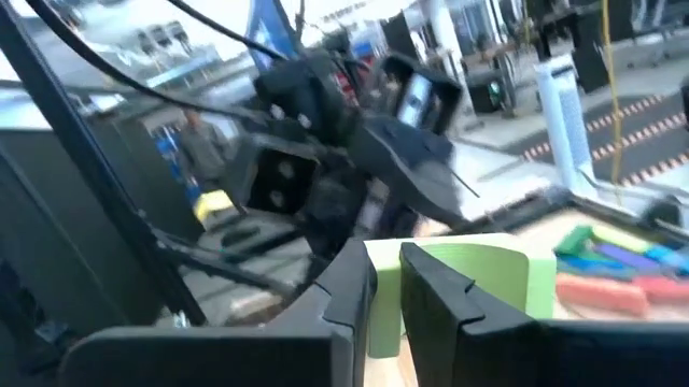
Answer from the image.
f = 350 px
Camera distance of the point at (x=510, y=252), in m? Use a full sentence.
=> As far as I can tell, the point at (x=510, y=252) is 0.11 meters from the camera.
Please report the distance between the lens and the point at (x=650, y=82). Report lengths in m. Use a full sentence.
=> The camera is separated from the point at (x=650, y=82) by 3.95 meters.
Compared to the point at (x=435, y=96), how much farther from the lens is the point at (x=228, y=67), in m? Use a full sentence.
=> The depth of the point at (x=228, y=67) exceeds that of the point at (x=435, y=96) by 4.60 meters.
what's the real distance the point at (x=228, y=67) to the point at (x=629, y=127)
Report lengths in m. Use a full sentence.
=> Between the point at (x=228, y=67) and the point at (x=629, y=127), the distance is 4.67 meters.
